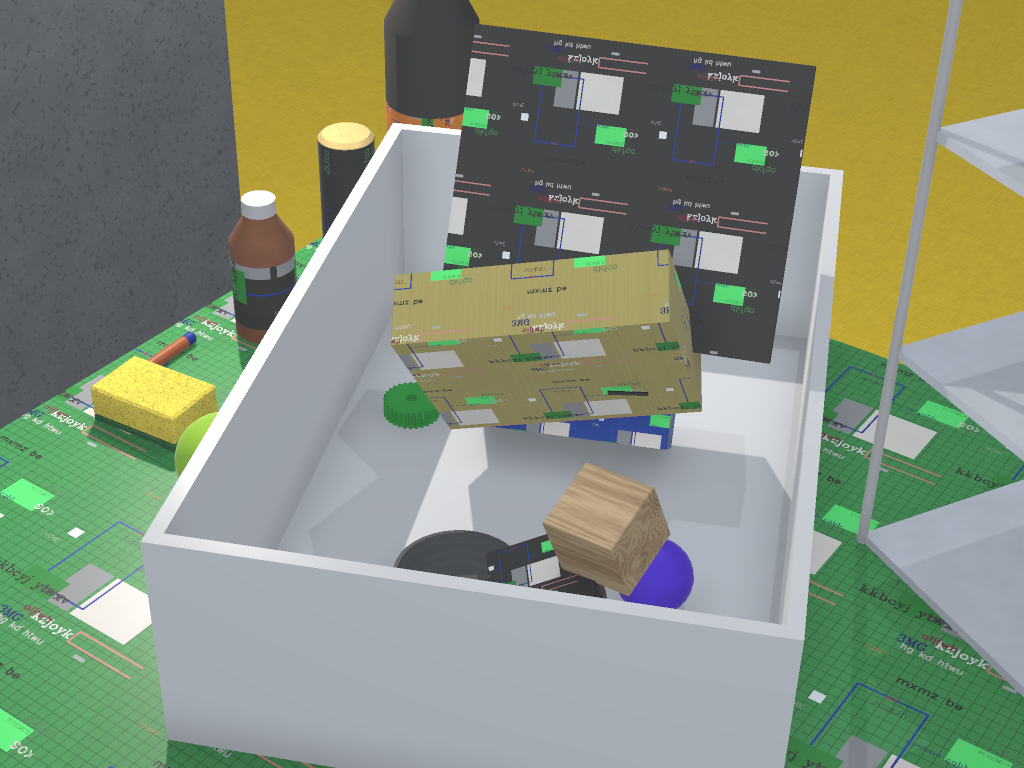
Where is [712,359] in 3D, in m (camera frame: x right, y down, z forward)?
(0.179, -0.022, 1.498)

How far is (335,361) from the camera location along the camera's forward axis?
53.97 inches

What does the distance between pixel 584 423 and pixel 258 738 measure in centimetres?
38.4

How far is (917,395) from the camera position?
1.46 meters

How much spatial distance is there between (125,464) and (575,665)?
1.681 feet

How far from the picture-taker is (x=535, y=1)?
437.3 centimetres

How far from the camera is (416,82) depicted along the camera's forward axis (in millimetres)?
1528

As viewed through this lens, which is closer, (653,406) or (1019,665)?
(1019,665)

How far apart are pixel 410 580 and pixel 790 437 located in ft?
1.67

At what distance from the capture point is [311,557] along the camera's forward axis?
1.01m

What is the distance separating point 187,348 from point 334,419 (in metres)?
0.19

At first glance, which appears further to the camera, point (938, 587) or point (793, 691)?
point (938, 587)

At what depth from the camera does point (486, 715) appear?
1.04 metres

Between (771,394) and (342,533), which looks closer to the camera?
(342,533)

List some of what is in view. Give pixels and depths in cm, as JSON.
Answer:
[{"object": "box", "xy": [549, 340], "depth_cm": 119.2}]

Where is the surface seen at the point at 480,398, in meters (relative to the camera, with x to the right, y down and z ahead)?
(-0.024, 0.011, 1.288)

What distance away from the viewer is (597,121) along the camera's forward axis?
126.2 centimetres

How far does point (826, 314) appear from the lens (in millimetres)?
1247
